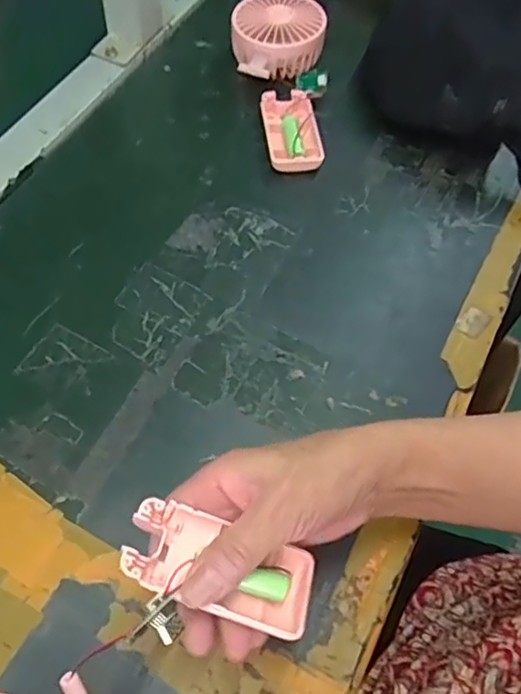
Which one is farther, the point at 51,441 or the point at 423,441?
the point at 51,441

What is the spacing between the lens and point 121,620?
333mm

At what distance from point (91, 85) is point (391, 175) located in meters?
0.290

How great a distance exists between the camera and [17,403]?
0.405m

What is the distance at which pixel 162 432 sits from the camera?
0.396 meters

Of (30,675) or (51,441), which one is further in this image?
(51,441)

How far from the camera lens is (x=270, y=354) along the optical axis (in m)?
0.433

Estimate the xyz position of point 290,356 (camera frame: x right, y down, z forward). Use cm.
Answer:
(2.1, 0.7, 43.2)

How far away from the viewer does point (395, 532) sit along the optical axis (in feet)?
1.216

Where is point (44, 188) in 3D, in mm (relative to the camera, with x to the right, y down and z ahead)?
(-183, -134, 512)

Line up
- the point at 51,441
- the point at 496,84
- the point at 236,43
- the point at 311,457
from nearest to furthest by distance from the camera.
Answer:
the point at 311,457 → the point at 51,441 → the point at 496,84 → the point at 236,43

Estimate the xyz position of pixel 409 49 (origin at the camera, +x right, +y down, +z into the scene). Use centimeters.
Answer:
(12.6, -25.1, 52.8)

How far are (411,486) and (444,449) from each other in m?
0.026

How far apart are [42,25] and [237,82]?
0.742 ft

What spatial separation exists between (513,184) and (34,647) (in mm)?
497

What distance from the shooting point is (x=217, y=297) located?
45.7 cm

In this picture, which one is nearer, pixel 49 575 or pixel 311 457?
pixel 311 457

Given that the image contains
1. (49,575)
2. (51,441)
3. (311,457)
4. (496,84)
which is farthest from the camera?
(496,84)

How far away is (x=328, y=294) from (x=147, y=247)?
0.148m

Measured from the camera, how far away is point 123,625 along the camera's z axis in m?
0.331

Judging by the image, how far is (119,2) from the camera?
578 mm

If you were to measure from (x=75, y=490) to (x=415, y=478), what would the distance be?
0.204 m

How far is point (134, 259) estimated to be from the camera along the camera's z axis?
0.476 m
